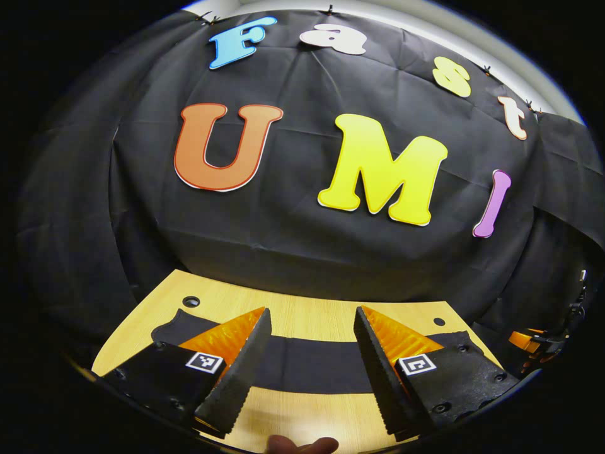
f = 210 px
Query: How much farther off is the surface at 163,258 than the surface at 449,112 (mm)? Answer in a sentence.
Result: The surface at 163,258 is farther by 174mm.
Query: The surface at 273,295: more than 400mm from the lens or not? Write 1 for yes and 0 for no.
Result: 1
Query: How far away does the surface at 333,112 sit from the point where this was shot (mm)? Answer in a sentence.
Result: It's roughly 470mm from the lens.
